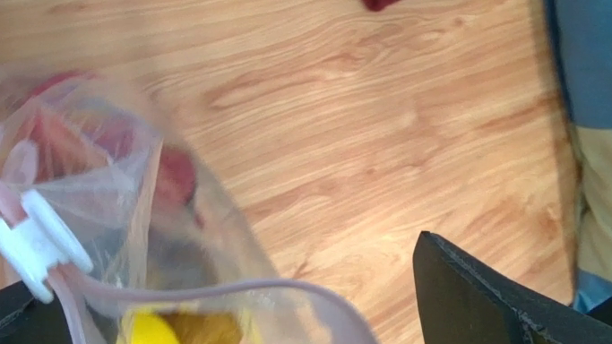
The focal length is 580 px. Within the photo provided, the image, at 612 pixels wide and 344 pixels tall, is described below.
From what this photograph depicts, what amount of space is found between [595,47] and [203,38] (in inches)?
16.69

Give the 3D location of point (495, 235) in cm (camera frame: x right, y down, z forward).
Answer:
(20.4, 6.8, 64.0)

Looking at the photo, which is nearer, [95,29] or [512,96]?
[95,29]

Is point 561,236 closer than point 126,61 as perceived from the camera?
No

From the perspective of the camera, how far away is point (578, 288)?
29.18 inches

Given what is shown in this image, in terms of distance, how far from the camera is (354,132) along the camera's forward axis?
1.681 ft

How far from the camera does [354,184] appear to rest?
517 mm

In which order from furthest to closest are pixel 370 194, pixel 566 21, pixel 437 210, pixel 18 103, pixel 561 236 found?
pixel 561 236 → pixel 566 21 → pixel 437 210 → pixel 370 194 → pixel 18 103

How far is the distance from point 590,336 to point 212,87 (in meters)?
0.373

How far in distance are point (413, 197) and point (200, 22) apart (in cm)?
26.5

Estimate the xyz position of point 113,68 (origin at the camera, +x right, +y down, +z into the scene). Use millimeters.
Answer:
(-130, -70, 384)

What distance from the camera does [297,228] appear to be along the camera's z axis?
19.05 inches

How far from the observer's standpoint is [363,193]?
525 millimetres

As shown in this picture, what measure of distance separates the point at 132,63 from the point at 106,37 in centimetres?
2.4

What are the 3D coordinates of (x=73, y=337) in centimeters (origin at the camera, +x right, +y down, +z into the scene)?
(-4.2, 3.0, 10.4)

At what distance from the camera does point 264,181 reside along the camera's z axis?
0.462 m

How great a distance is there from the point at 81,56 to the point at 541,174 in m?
0.524

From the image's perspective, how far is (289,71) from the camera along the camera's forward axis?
0.469m

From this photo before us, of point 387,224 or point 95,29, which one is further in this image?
point 387,224

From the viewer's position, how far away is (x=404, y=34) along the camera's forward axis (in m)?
0.539

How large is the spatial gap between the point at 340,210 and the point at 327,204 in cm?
1.5

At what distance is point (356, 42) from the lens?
0.506m

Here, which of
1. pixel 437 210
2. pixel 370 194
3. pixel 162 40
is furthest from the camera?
pixel 437 210
